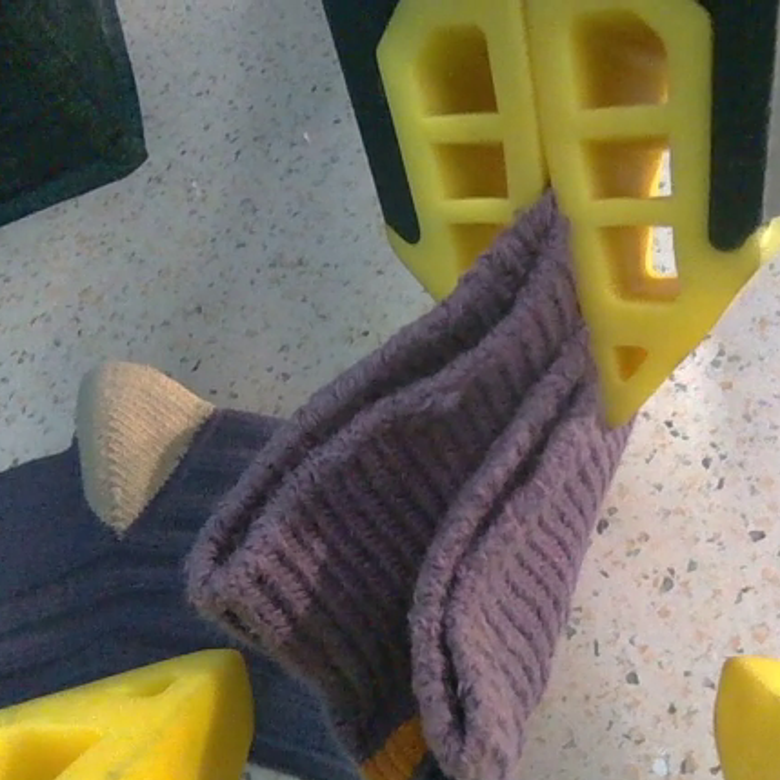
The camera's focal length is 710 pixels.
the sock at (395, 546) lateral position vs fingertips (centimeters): left: 1
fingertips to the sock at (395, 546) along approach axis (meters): 0.01
